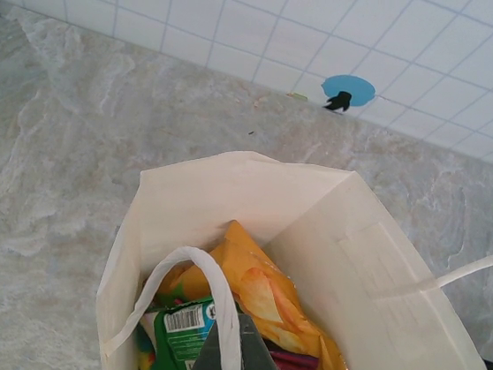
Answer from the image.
### Where would you grab the bag at pixel (367, 289), its left or right side, to pull it out toward the nearest side edge of the image? Answer in JSON.
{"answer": "right"}

### A hand sweeping in sideways from the right side of the frame would come level with which one first, the orange-yellow packet at pixel (266, 295) or the green packet at pixel (171, 335)? Answer in JSON.
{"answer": "the orange-yellow packet"}

### Once the picture is given a quarter turn to the left, is the orange-yellow packet at pixel (266, 295) positioned higher or lower than the green packet at pixel (171, 335)? Answer in JSON.
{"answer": "higher"}

